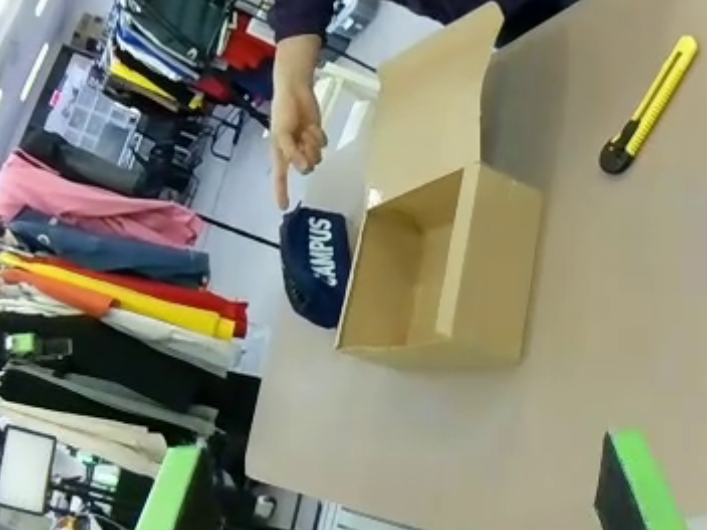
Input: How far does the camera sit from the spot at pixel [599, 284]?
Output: 0.62 metres
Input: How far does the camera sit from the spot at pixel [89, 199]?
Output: 2.29 metres
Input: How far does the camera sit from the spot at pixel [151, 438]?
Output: 2.20 metres
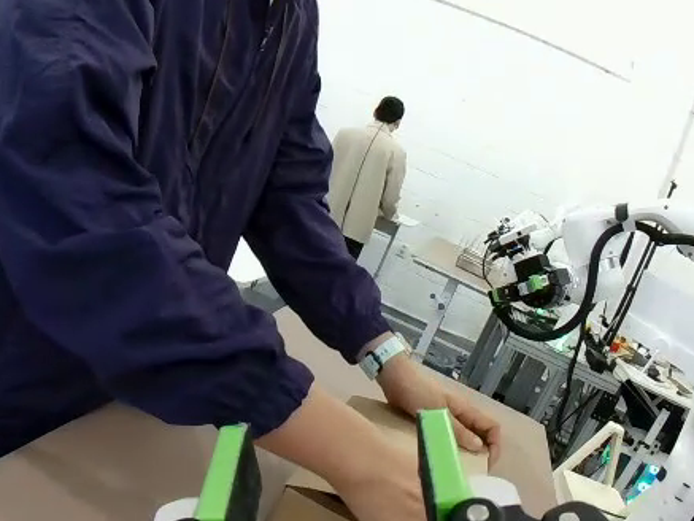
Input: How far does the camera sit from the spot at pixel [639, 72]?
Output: 3.78 metres
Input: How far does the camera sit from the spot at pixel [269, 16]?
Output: 0.60 metres
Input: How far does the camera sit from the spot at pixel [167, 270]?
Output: 0.38 metres
